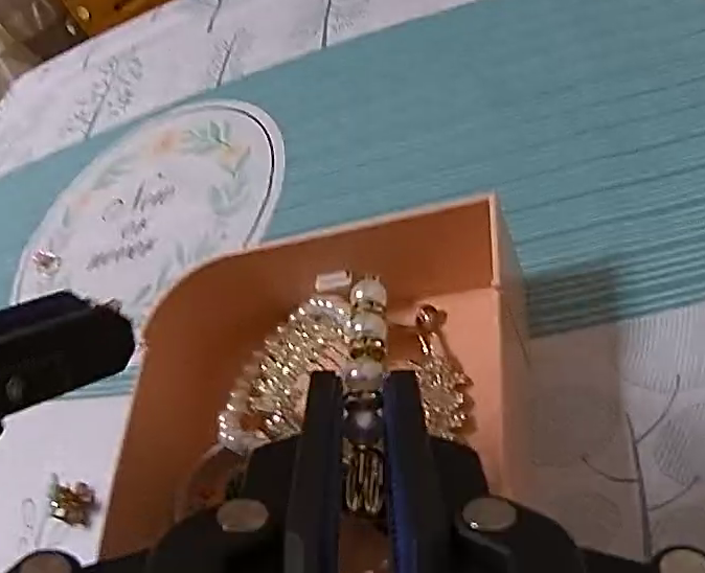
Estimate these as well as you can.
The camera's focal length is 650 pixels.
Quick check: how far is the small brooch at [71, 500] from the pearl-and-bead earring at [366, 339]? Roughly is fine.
Roughly 0.19 m

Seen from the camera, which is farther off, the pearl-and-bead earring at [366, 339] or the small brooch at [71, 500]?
The small brooch

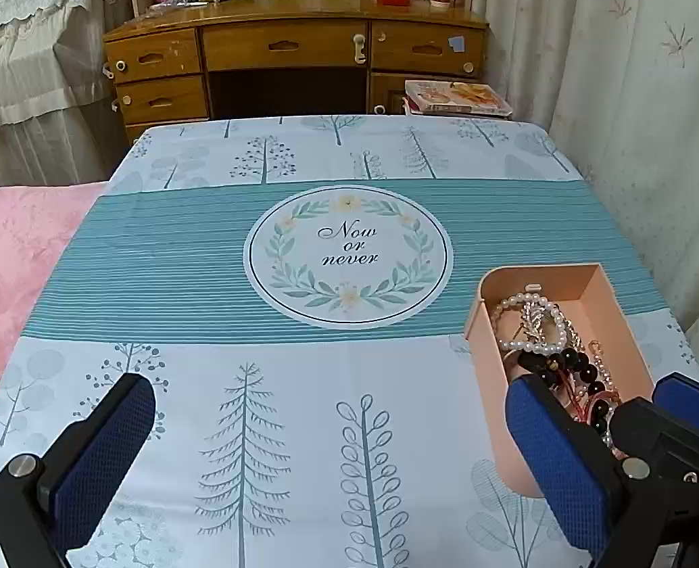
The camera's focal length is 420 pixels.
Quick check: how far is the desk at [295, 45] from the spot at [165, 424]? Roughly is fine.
Roughly 1.11 m

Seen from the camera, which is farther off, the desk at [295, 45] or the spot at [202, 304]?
The desk at [295, 45]

